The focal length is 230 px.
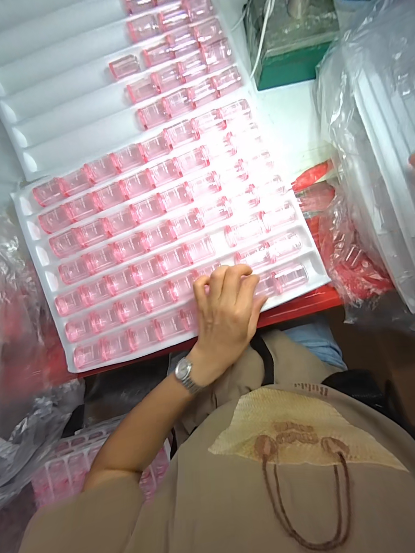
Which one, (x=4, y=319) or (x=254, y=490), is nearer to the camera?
(x=254, y=490)

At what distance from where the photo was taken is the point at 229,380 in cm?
33.8

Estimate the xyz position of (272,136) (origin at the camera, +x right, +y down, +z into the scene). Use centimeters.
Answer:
(11.2, -24.1, 38.9)

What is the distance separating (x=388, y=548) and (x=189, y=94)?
0.53 m

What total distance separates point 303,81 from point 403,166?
0.23 m

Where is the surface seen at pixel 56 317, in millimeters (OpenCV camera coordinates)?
(-226, 61, 337)

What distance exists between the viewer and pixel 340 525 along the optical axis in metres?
0.16

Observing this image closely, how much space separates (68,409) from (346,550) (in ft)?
1.62

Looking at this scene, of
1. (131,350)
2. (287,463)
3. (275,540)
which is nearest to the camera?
(275,540)

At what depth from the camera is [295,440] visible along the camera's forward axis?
0.23m

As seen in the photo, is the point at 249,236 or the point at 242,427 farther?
the point at 249,236

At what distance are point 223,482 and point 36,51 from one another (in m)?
0.68

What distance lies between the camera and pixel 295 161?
1.264 feet

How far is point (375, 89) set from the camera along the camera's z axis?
319mm

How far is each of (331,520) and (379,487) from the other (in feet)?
0.16

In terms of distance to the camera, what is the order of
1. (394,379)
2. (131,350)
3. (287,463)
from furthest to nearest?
(394,379)
(131,350)
(287,463)

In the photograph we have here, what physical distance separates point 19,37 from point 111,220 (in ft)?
1.23

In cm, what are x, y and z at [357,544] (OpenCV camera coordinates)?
(9.9, 17.8, 14.9)

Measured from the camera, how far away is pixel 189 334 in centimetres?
32.0

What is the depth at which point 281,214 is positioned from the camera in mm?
322

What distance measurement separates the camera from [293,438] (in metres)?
0.23

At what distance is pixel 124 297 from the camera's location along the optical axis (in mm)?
328
